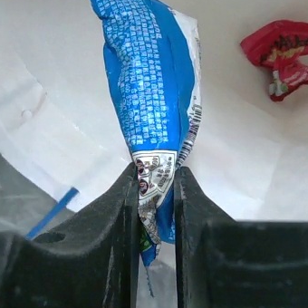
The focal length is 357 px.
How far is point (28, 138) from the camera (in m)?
0.25
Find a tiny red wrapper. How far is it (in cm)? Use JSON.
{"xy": [283, 54], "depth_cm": 35.7}
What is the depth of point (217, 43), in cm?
36.6
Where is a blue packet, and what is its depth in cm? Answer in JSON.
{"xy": [146, 88], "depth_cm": 12.5}
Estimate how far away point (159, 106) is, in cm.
12.4
